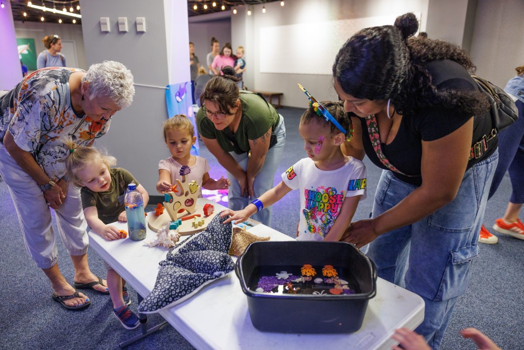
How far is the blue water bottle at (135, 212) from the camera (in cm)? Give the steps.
Edges: (132, 183), (138, 240)
True span ≈ 22.3 cm
Span in the image = sqrt((138 - 132)^2 + (240 - 183)^2) = 57 px
Focal length ≈ 360 px
Distance = focal length * true span / span in the image = 360 * 22.3 / 57 = 140.8 cm
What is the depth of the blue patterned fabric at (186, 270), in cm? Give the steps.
Edges: (138, 307), (232, 235)
True span ≈ 36.0 cm
Span in the image = sqrt((232 - 138)^2 + (307 - 235)^2) = 118 px
Distance = focal length * true span / span in the image = 360 * 36.0 / 118 = 109.8 cm
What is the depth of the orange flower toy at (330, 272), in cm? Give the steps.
Edges: (321, 271), (337, 271)
True span ≈ 4.4 cm
Span in the image = 337 - 321 = 16 px
Distance = focal length * true span / span in the image = 360 * 4.4 / 16 = 99.0 cm
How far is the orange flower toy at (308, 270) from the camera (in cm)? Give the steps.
Edges: (300, 271), (316, 271)
True span ≈ 4.5 cm
Span in the image = 316 - 300 = 16 px
Distance = focal length * true span / span in the image = 360 * 4.5 / 16 = 101.2 cm
